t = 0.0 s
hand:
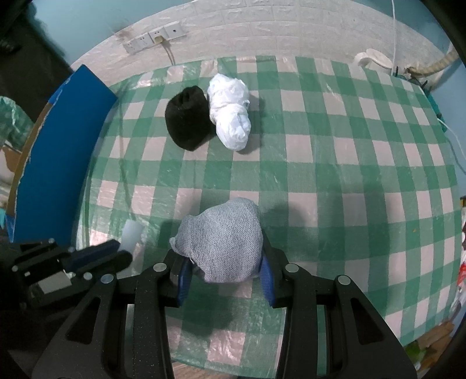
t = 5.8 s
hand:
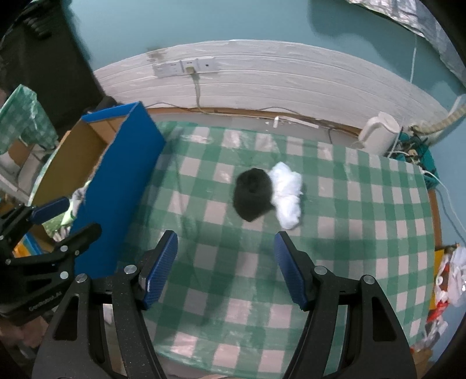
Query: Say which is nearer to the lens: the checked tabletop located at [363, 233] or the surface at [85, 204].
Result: surface at [85, 204]
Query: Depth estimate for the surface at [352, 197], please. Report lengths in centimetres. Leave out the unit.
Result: 25.7
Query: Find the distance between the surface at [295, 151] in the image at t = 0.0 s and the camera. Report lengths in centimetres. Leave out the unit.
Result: 18.5
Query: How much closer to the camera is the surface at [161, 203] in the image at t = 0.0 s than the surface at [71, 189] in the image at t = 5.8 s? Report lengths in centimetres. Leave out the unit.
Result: 12.0
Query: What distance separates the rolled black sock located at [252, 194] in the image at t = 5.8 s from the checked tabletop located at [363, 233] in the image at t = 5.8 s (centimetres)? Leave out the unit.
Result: 20.9
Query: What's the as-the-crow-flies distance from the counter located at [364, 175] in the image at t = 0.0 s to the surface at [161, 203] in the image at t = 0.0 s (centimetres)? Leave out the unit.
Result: 23.3
